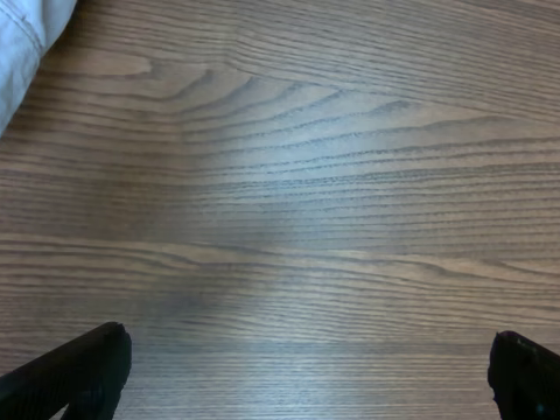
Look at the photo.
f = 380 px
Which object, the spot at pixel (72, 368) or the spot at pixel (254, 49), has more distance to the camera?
Looks like the spot at pixel (254, 49).
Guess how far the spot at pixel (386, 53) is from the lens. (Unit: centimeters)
It's about 27.9 centimetres away.
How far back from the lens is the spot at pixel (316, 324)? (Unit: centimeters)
The camera is 29.0 centimetres from the spot at pixel (316, 324).
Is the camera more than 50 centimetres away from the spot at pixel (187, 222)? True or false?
False.
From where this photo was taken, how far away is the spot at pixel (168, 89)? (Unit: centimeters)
About 26.1 centimetres.
